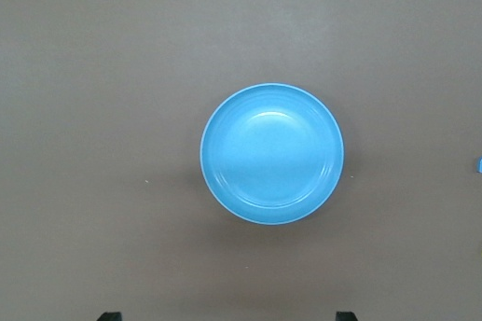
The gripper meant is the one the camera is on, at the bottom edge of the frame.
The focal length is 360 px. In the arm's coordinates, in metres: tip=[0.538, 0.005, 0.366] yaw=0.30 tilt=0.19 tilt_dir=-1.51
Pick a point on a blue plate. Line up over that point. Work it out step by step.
Blue plate: pixel (271, 146)
Spot straight below the gripper: (257, 156)
Gap right in the picture ≈ 0.021 m
Gap up in the picture ≈ 0.014 m
Picture right, in the arm's axes = (cos(yaw), sin(yaw)) = (cos(0.30), sin(0.30)) = (0.955, 0.296)
Picture up, in the arm's axes = (-sin(yaw), cos(yaw)) = (-0.296, 0.955)
Move = gap right × picture right + gap up × picture up = 0.021 × (0.955, 0.296) + 0.014 × (-0.296, 0.955) = (0.016, 0.020) m
Target = tip + move = (0.538, 0.005) + (0.016, 0.020) = (0.554, 0.025) m
Length of the move = √(0.016² + 0.020²) = 0.026 m
Lined up before the move (within 0.02 m)? 0.026 ≥ 0.02, so no
